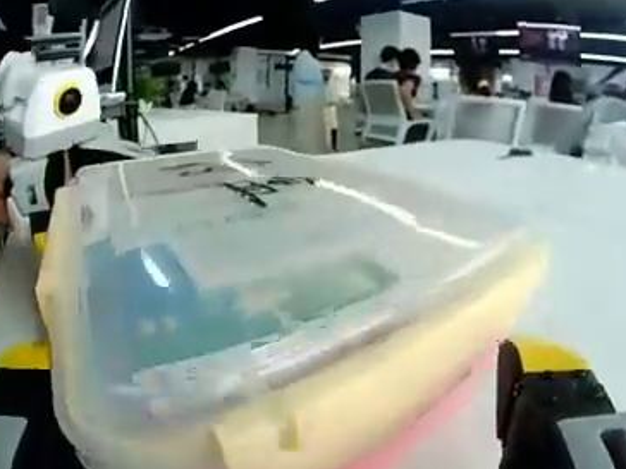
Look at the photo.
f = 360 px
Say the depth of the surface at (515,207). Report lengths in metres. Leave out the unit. 0.453
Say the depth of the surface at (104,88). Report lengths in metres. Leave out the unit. 0.574
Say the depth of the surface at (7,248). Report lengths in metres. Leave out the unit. 0.285
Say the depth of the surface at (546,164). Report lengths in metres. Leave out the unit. 0.760
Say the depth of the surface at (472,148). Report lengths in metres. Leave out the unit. 0.931
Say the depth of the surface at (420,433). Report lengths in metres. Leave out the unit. 0.143
